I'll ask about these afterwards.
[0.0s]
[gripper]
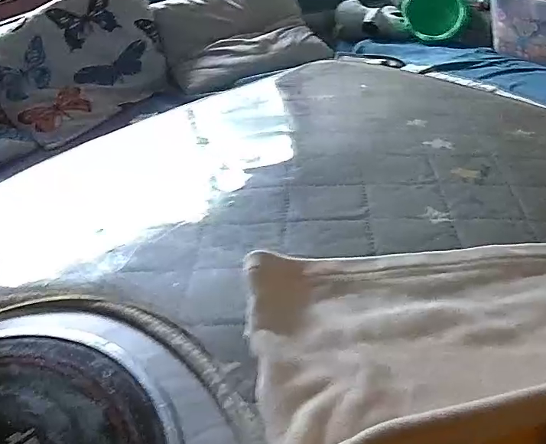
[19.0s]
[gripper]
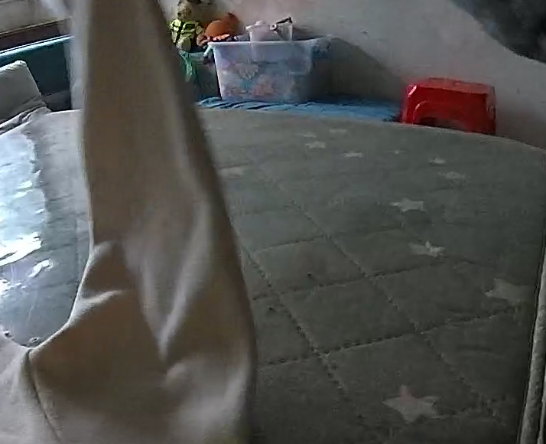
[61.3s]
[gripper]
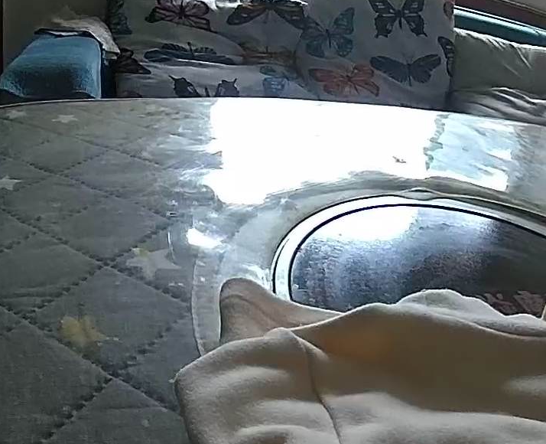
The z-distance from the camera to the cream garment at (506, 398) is 0.182 m.
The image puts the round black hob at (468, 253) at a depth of 0.340 m.
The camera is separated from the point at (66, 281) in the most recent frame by 0.269 m.
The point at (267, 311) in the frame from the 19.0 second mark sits 0.281 m from the camera.
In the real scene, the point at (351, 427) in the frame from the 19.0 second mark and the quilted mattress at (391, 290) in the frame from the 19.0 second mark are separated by 0.107 m, point to point.
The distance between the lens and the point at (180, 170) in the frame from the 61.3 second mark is 0.400 m.
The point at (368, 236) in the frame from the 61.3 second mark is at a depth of 0.344 m.
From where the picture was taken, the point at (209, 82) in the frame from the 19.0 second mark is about 2.282 m away.
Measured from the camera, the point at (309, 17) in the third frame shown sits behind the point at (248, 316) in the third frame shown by 1.596 m.
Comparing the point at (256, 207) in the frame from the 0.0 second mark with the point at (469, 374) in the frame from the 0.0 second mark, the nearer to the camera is the point at (469, 374) in the frame from the 0.0 second mark.
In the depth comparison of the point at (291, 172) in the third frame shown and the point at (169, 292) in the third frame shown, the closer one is the point at (169, 292) in the third frame shown.
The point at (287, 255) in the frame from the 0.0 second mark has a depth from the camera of 0.343 m.
